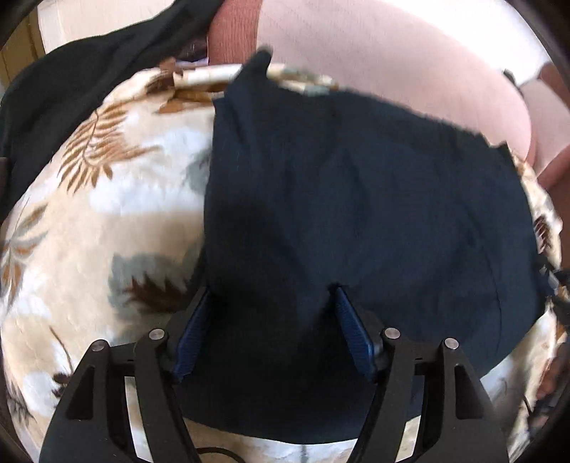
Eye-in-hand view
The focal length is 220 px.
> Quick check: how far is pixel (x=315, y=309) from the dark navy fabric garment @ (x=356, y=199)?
They're about 7.5 cm apart.
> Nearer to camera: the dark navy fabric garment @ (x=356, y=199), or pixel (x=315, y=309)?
Pixel (x=315, y=309) is nearer.
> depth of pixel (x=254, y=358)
I'd say 9.5 cm.
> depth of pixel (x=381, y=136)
The depth is 17.0 cm.
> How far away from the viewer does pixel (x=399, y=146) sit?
16.9 cm or so.
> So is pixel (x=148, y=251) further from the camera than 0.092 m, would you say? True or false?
True.
